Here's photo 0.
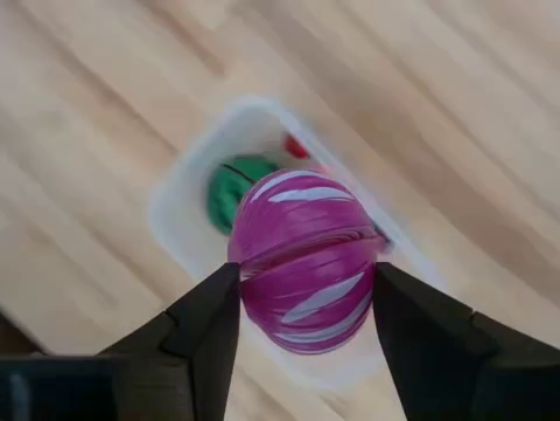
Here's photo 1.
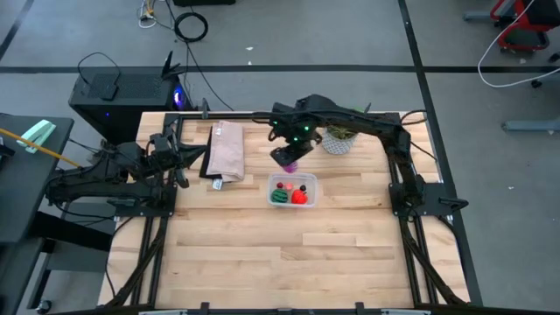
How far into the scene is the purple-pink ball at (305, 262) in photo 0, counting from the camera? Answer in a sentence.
I'd estimate 3.8 inches.

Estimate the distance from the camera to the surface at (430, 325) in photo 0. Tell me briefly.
Somewhere near 2.9 inches.

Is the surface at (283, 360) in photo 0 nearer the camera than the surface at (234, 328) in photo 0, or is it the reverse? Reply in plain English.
The surface at (234, 328) in photo 0, by the look of it.

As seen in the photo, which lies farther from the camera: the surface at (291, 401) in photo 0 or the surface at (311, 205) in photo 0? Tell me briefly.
Probably the surface at (291, 401) in photo 0.

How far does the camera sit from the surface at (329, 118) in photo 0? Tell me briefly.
Approximately 10.8 inches.

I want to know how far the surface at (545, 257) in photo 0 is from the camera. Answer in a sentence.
It's roughly 10.3 inches from the lens.

